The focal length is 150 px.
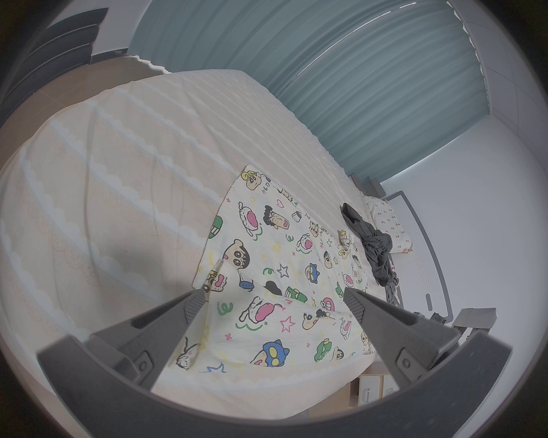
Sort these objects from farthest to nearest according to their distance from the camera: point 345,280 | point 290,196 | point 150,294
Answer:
point 345,280 → point 290,196 → point 150,294

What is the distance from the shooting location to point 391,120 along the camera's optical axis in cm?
106.3

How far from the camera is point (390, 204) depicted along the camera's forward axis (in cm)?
150.3

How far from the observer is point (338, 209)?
2.057 feet

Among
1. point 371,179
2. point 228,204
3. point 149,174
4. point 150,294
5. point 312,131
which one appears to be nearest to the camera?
point 150,294

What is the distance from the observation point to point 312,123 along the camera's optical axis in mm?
1238

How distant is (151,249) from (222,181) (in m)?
0.155

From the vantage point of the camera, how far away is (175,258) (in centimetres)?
14.3

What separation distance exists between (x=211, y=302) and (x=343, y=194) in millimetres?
849

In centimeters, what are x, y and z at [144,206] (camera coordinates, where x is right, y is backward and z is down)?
(-15.0, -13.9, -1.5)

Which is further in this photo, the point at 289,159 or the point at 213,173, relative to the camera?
the point at 289,159

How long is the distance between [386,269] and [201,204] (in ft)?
2.876

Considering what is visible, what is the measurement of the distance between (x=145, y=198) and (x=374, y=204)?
1699 mm

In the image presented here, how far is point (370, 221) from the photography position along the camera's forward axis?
113.8cm

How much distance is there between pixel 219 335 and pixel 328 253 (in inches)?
12.69

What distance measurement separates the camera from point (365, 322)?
0.064m

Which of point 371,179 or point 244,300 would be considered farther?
point 371,179

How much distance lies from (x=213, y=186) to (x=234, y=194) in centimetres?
3.8

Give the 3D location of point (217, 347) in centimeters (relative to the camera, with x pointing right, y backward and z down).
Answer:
(-5.7, -11.7, 13.2)

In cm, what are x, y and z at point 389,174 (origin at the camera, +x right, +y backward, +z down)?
(157.3, -163.2, -59.6)

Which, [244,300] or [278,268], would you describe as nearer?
[244,300]

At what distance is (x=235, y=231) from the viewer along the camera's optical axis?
0.700ft

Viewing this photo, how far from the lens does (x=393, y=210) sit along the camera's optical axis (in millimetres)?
1409
